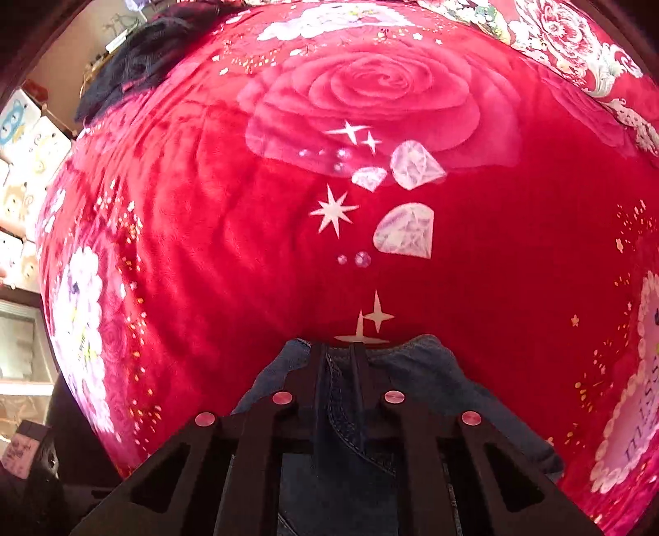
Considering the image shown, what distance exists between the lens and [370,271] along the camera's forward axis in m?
0.136

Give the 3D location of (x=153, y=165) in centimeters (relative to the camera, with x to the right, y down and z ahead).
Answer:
(-18.6, -12.1, 18.7)

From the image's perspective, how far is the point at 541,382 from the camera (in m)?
0.108

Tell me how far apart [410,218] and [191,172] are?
175 mm

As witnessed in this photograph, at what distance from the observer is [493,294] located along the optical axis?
12.3cm

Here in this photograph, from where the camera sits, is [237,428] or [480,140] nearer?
[237,428]

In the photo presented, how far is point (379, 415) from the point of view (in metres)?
0.072

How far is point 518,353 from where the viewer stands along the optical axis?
0.115 meters

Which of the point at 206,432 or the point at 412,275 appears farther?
the point at 412,275

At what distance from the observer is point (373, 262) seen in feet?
0.448

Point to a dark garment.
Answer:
[136, 58]

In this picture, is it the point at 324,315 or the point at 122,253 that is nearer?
the point at 324,315

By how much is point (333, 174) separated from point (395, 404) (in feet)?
0.442

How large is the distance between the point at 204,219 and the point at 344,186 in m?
0.101

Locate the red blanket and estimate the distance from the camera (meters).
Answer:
(288, 248), 0.145 meters

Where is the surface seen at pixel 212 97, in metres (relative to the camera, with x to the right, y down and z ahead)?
(-0.134, -0.202, 0.196)

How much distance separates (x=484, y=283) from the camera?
12.5 cm

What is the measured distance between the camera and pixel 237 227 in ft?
0.502

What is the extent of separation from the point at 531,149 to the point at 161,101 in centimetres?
44.1
